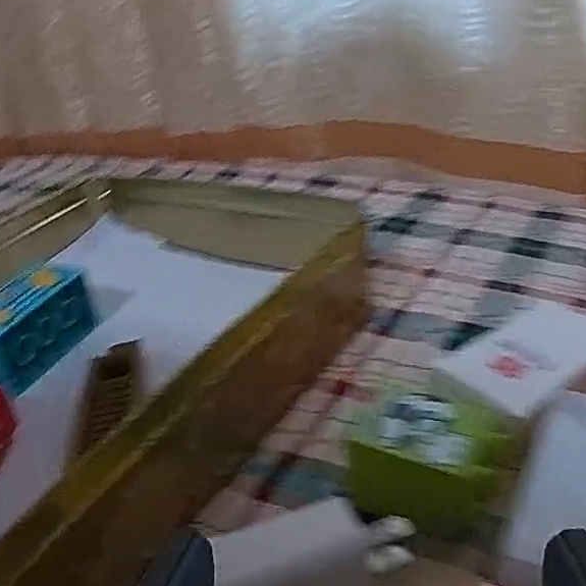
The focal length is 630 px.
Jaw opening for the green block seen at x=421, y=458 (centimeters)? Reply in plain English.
In reality, the green block seen at x=421, y=458 is 4.6 centimeters wide.
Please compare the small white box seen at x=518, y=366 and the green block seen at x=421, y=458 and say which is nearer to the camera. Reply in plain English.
Between the small white box seen at x=518, y=366 and the green block seen at x=421, y=458, the one closer to the camera is the green block.
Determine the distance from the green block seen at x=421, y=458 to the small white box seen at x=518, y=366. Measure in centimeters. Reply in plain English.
The distance separating the green block seen at x=421, y=458 and the small white box seen at x=518, y=366 is roughly 6.4 centimeters.
